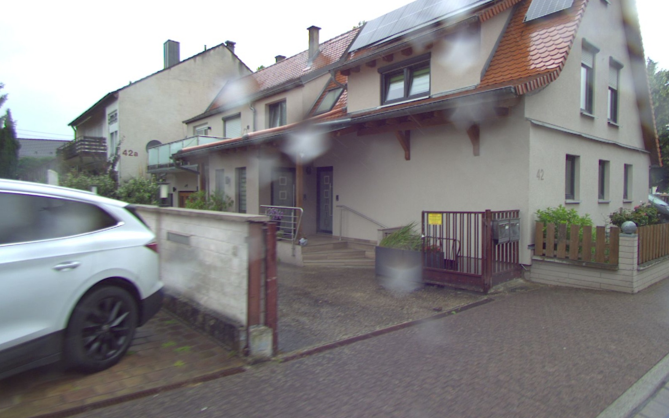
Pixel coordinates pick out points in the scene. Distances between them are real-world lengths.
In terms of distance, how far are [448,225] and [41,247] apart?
6.04 m

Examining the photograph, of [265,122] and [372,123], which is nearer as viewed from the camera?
[372,123]

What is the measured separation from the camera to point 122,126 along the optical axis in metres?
22.5

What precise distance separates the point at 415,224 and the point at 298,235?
411cm

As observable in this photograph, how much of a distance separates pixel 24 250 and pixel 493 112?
23.3ft

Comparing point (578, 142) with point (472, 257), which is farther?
point (578, 142)

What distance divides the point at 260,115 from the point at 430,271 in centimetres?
1101

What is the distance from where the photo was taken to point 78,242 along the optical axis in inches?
143

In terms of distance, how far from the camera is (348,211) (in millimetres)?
11476

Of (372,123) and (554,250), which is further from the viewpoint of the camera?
(372,123)

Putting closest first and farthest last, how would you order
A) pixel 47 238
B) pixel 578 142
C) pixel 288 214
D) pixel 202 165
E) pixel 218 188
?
1. pixel 47 238
2. pixel 578 142
3. pixel 288 214
4. pixel 218 188
5. pixel 202 165

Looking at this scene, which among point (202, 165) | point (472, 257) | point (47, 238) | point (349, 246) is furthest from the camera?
point (202, 165)

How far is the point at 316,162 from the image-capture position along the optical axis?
1257cm

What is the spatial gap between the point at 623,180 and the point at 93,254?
12111 millimetres

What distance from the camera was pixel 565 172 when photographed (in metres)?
8.50

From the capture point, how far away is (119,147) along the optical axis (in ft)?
73.4

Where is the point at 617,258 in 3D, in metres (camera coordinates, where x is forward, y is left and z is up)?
(6.58, -4.54, -0.76)

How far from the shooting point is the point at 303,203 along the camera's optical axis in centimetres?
1245

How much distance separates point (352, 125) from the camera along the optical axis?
9874mm

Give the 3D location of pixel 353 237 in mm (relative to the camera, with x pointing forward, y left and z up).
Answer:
(11320, -519, -729)

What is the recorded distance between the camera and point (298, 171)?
33.9ft

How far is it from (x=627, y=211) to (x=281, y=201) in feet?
30.1

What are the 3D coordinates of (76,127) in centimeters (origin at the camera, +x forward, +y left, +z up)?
(3115, 1877, 576)
